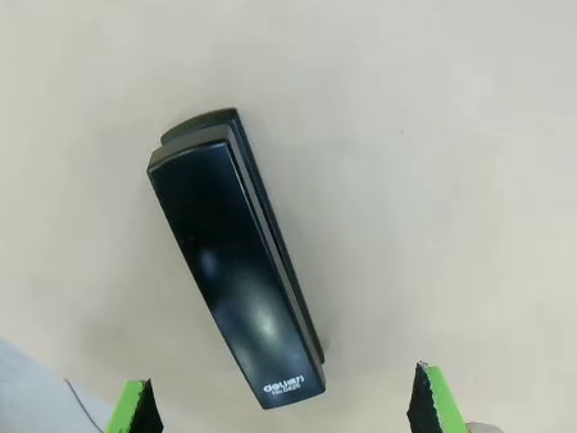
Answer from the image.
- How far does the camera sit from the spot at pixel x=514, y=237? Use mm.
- The spot at pixel x=514, y=237 sits about 203 mm away.
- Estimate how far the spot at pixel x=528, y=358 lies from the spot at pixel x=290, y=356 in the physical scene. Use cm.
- Close to 14.1 cm.
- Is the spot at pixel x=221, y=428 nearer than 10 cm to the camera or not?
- No
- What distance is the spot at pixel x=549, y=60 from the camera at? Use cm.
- 18.5 cm from the camera.
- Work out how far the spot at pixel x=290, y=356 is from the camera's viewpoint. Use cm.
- It's roughly 16.7 cm from the lens.
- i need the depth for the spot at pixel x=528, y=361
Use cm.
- Maybe 22.0 cm.
